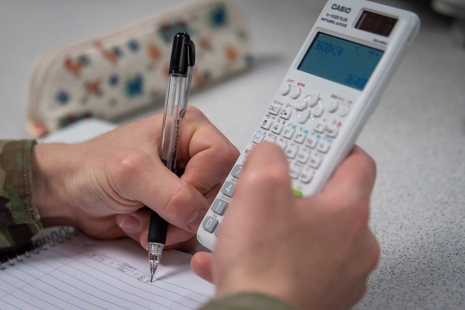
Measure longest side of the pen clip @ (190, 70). 4.6 centimetres
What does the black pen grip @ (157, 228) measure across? 1.1 centimetres
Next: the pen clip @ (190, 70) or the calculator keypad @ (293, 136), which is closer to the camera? the calculator keypad
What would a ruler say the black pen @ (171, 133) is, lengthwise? 14.8 centimetres
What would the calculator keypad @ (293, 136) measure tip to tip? 9.7 centimetres
